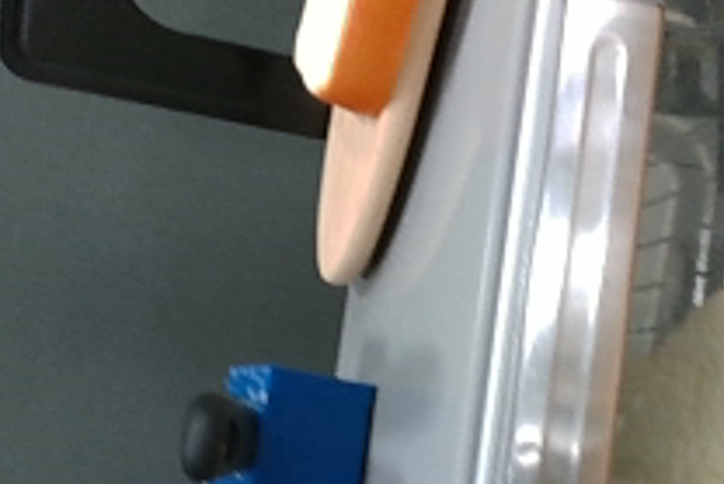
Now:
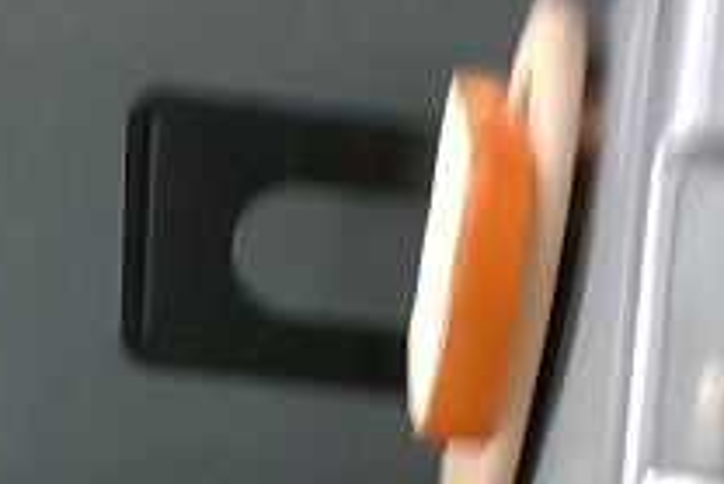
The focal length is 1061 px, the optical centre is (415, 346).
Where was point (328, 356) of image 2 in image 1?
[211, 85]
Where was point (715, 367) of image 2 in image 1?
out of view
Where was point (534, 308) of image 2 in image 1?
out of view
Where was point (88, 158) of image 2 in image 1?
out of view
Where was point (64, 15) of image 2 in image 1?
out of view
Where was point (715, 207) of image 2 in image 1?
out of view
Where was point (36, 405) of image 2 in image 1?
out of view
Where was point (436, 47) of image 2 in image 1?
out of view
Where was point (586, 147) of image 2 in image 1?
out of view
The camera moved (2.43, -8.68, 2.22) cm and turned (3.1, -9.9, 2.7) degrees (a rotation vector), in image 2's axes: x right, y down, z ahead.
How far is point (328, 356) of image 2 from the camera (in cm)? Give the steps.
Same point in image 1: (211, 85)
Lens distortion: small
With the camera's turn undone = (211, 85) rotated by (-3.1, 9.9, -2.7) degrees = (388, 155)
Shift in y = 155 - 356 = -201 px
Pixels from centre = 155 - 346 = -191 px
Depth = (focal length * move down - pixels from centre * move ahead) / shift = (1061 * (-8.68) - (-191) * 2.22) / (-201) = (-9209.48 - (-424.02)) / (-201) = -8785.46 / (-201) = 43.7 cm
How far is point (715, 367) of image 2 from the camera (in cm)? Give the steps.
Same point in image 1: out of view, so can't triangulate
Estimated depth ≈ 24.2 cm
